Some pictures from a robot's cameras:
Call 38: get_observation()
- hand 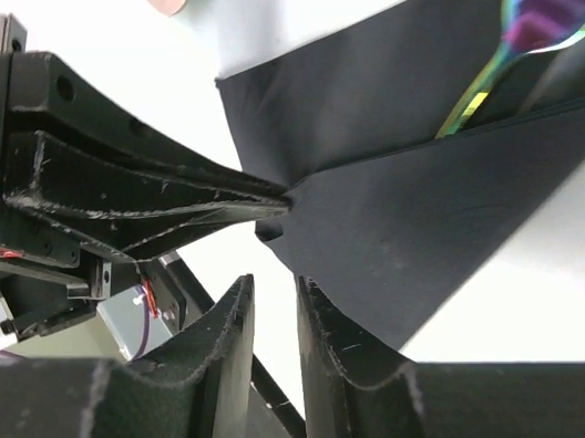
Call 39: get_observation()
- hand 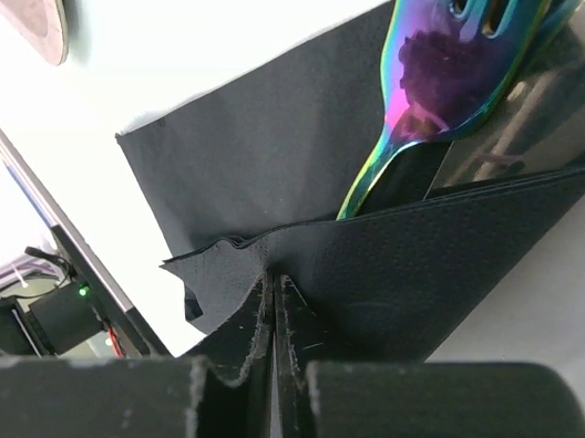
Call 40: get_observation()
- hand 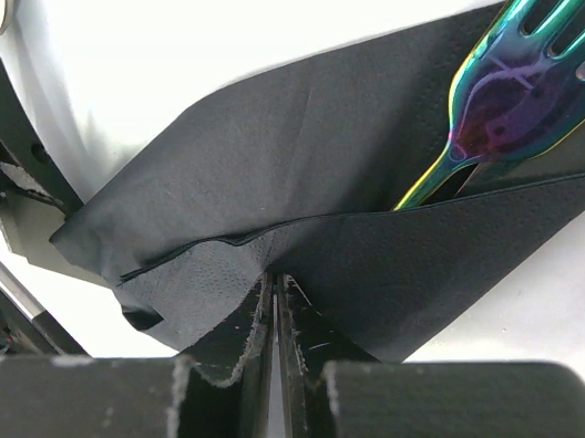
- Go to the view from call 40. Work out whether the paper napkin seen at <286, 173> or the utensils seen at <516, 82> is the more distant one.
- The paper napkin is deeper.
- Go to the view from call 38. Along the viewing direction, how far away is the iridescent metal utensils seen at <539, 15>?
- It's roughly 117 millimetres from the lens.
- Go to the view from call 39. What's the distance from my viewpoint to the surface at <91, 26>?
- It's 180 millimetres away.
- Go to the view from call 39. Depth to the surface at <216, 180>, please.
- 156 millimetres, roughly.
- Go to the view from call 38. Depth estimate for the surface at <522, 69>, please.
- It's about 125 millimetres away.
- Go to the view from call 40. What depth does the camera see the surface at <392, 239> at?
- Looks like 115 millimetres.
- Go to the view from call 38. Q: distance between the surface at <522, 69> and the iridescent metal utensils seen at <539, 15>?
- That's roughly 14 millimetres.
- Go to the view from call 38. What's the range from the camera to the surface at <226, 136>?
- The surface at <226, 136> sits about 262 millimetres away.
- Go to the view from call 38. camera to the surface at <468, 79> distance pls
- 137 millimetres from the camera.
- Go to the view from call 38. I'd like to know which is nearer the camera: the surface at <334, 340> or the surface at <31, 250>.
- That would be the surface at <334, 340>.
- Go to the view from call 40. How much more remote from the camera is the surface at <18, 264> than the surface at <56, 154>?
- 113 millimetres behind.
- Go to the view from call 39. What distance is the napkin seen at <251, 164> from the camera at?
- Maybe 137 millimetres.
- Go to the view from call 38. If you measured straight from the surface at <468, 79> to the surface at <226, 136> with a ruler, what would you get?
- ~157 millimetres
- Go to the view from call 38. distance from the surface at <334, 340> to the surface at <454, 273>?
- Roughly 96 millimetres.
